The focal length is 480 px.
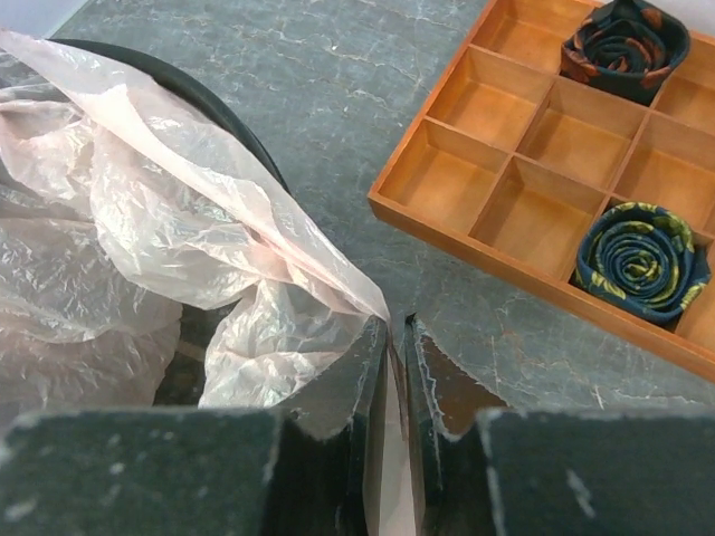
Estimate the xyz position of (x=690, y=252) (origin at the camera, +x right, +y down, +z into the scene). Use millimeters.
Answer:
(240, -11, 325)

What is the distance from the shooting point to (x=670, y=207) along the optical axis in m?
0.387

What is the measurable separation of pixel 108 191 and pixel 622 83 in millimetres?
370

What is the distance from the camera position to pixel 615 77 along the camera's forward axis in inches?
14.19

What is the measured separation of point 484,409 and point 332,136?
436mm

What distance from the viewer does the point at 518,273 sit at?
1.194 feet

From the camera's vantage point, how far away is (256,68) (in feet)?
1.728

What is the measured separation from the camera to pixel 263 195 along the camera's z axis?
0.150m

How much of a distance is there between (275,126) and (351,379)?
44.6 centimetres

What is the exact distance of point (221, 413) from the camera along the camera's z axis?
35 mm

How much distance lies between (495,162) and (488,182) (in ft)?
0.071

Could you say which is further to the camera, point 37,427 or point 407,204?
point 407,204

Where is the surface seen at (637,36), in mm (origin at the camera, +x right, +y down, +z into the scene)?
(238, -197, 388)

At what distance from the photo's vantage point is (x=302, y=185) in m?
0.472

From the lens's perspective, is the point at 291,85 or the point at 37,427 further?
the point at 291,85

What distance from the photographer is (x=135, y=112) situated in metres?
0.167

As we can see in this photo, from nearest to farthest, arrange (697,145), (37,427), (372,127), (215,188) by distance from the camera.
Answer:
(37,427) → (215,188) → (697,145) → (372,127)
